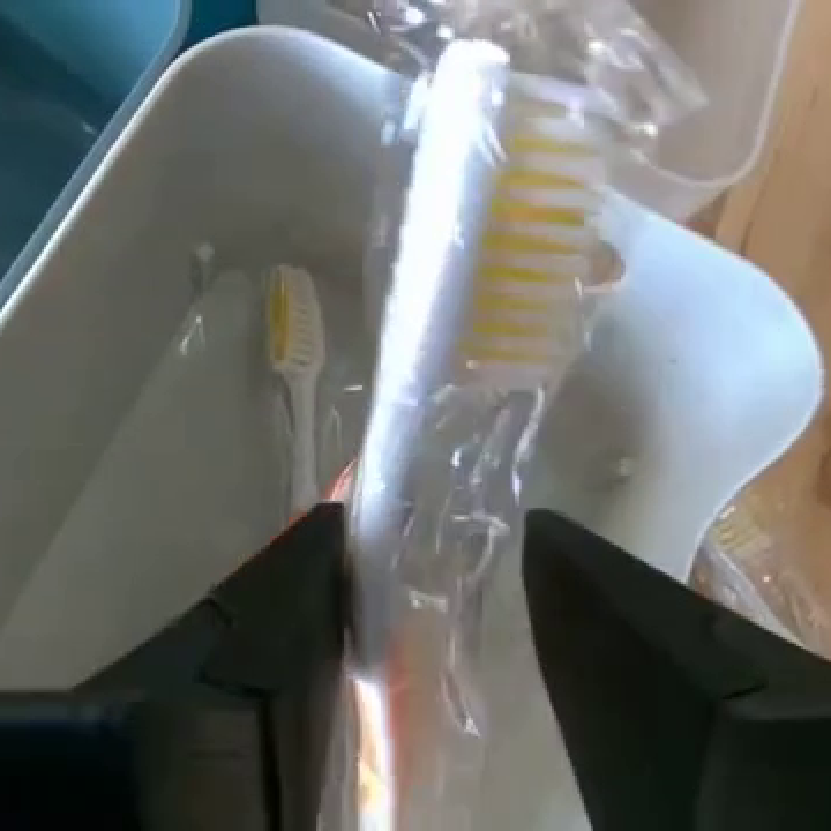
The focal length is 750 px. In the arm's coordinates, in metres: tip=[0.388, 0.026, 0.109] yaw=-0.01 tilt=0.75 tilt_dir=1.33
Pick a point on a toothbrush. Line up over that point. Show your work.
Toothbrush: pixel (294, 310)
Going straight down, the gripper lands at: (435, 551)
Gap right in the image ≈ -0.016 m
Gap up in the image ≈ 0.078 m
Image right, in the arm's axes = (cos(yaw), sin(yaw)) = (cos(-0.01), sin(-0.01)) = (1.000, -0.010)
Image up, in the arm's axes = (-sin(yaw), cos(yaw)) = (0.010, 1.000)
Move = gap right × image right + gap up × image up = -0.016 × (1.000, -0.010) + 0.078 × (0.010, 1.000) = (-0.015, 0.078) m
New position = tip + move = (0.388, 0.026) + (-0.015, 0.078) = (0.373, 0.104) m
Length of the move = √((-0.015)² + 0.078²) = 0.079 m
Lined up already (within 0.02 m)? 0.079 ≥ 0.02, so no
